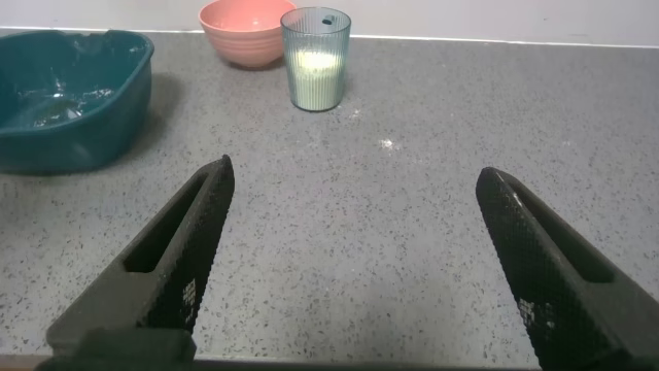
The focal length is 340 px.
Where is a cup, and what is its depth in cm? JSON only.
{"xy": [310, 35], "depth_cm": 36.9}
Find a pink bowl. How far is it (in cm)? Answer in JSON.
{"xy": [257, 45], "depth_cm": 47.2}
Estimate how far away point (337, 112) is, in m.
0.453
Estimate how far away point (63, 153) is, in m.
0.325
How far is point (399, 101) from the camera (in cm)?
47.5
